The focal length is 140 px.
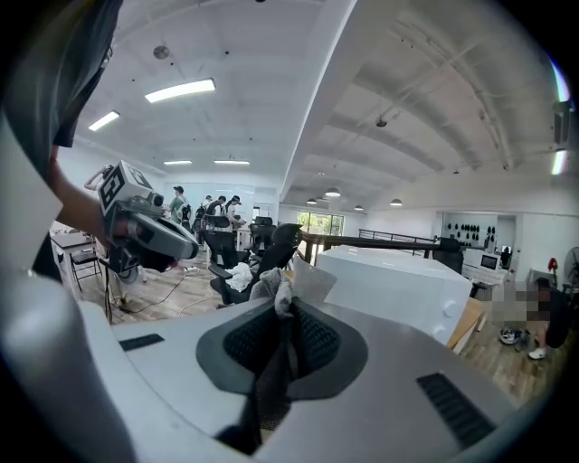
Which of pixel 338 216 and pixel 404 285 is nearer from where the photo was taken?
pixel 404 285

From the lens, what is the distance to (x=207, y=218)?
63.59 inches

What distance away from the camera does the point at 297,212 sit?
613.2cm

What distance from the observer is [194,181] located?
193.18 inches

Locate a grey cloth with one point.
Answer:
(273,288)

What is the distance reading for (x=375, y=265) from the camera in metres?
0.336

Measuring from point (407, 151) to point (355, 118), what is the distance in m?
2.206

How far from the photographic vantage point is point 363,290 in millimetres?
349

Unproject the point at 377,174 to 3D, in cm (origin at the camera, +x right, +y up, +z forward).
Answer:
(373.5, 239.8, 493.1)

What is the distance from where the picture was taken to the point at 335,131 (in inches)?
125.83

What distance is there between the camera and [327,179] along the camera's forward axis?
6.128 metres

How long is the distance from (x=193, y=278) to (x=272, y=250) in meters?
2.051

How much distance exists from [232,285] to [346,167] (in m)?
5.656

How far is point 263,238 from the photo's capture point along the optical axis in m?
2.798

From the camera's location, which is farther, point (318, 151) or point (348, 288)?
point (318, 151)

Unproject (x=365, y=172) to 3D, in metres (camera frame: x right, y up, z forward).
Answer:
(3.191, 2.464, 5.052)

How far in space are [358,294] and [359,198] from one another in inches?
269.25

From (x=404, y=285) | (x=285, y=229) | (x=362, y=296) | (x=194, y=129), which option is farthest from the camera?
(x=194, y=129)
